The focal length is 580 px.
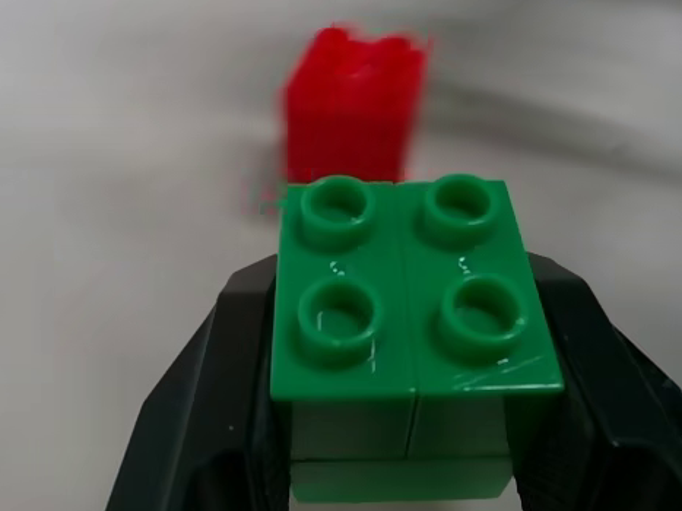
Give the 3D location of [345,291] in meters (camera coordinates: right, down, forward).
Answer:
(0.000, 0.004, 0.068)

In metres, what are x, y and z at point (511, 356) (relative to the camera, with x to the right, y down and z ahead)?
(0.019, 0.011, 0.065)

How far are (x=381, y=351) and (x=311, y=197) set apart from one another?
0.02m

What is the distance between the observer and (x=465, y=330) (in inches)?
2.51

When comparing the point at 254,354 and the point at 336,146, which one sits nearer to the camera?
the point at 254,354

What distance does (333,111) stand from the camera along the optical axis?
0.13m

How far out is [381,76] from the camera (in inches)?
5.36

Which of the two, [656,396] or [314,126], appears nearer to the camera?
[656,396]

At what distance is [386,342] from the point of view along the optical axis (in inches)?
2.63

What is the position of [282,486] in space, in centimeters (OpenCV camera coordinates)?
(-0.7, 2.9, 7.2)

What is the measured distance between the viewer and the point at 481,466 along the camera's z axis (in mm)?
77

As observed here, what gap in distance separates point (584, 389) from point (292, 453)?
3.6 centimetres

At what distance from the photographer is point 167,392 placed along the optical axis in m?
0.07

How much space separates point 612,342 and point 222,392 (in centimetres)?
4.5

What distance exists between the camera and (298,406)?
0.212 feet

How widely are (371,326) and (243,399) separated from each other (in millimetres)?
16

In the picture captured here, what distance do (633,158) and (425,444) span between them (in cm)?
14.0

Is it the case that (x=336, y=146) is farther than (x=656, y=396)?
Yes

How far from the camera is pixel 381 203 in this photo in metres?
0.08

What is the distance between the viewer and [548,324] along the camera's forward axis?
73 mm

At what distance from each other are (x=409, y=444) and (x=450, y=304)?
20mm
